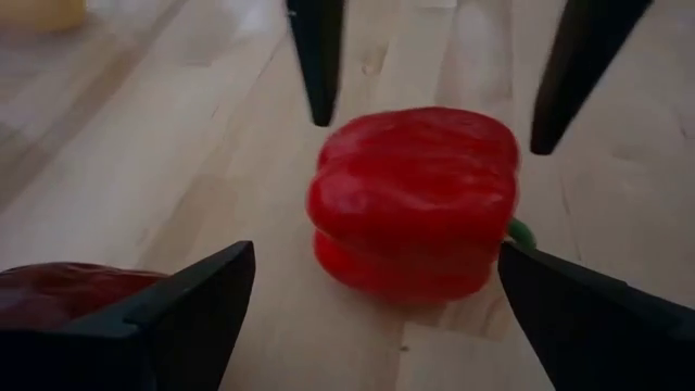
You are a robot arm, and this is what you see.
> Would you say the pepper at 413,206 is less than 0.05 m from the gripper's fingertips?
yes
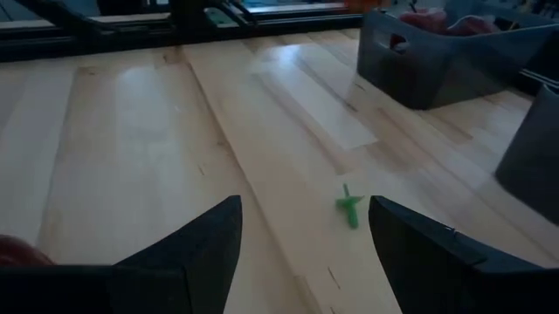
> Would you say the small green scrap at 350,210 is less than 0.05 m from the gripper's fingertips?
no
